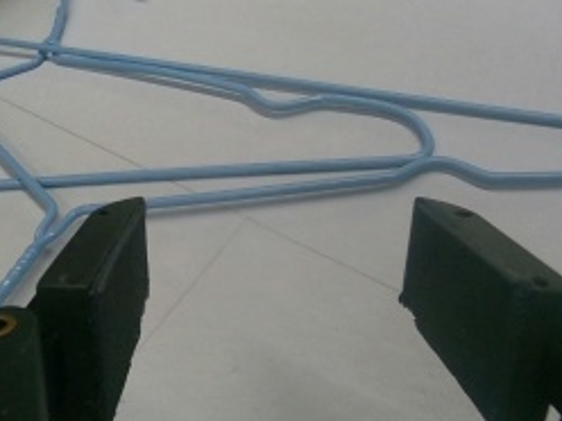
| estimated 3D distance, point x=60, y=3 to point x=472, y=69 | 25.7 cm |
| point x=415, y=107 depth value | 22.3 cm |
| range to point x=60, y=3 | 31.3 cm |
| deeper of point x=472, y=69 and point x=501, y=281 | point x=472, y=69 |
| depth of point x=207, y=293 | 17.5 cm |
| distance from point x=16, y=383 to point x=415, y=107 | 20.3 cm |
| farther from viewpoint point x=345, y=413 vs point x=16, y=383 | point x=345, y=413 |
